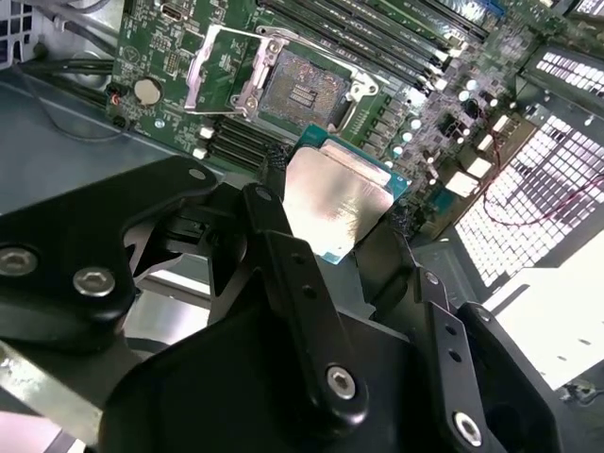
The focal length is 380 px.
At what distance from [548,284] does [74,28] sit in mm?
382

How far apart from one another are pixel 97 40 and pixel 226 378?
1.058 feet

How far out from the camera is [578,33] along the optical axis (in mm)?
209

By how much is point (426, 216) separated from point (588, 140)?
13.8cm

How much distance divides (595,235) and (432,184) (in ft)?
0.491

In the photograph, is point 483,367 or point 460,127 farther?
point 460,127

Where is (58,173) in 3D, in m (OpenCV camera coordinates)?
(-0.158, -0.034, 0.242)

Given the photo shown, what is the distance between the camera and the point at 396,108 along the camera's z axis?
296 mm

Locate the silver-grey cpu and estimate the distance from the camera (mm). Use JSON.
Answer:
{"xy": [344, 189], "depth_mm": 142}

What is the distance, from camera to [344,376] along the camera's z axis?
64mm

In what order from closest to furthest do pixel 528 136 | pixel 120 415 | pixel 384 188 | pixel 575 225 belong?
pixel 120 415
pixel 384 188
pixel 575 225
pixel 528 136

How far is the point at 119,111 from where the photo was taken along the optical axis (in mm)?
309

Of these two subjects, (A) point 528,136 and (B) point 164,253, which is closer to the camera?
(B) point 164,253

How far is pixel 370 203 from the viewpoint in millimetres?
145

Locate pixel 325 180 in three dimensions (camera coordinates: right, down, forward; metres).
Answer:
(0.009, -0.016, 0.140)

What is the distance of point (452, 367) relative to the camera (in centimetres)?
7.9

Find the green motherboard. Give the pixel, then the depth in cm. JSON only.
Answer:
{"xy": [396, 105], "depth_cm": 29.5}

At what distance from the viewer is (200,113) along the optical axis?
0.305 meters

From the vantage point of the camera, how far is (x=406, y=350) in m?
0.086
